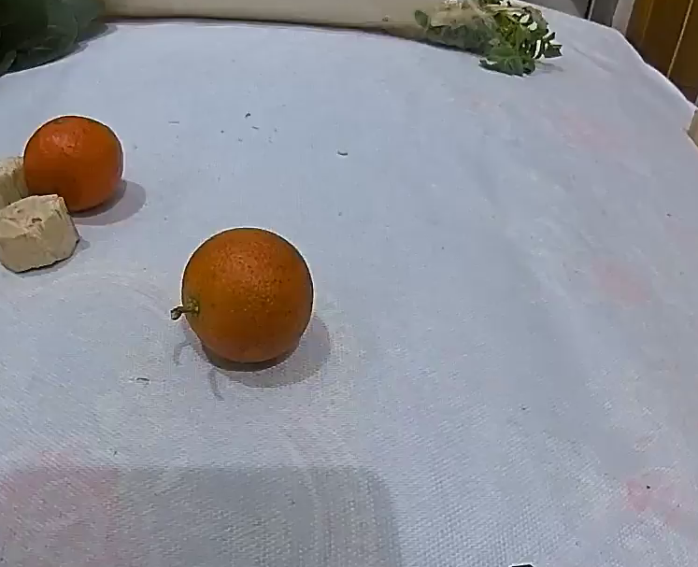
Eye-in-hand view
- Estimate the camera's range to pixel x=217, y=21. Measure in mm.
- about 344 millimetres
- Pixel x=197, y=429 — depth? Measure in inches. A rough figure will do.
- about 5 inches
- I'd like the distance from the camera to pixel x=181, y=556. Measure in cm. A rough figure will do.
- about 10 centimetres
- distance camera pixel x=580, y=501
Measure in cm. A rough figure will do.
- about 13 centimetres
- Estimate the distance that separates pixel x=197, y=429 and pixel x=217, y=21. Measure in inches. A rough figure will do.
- about 12 inches
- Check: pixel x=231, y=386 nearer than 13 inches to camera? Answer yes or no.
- yes
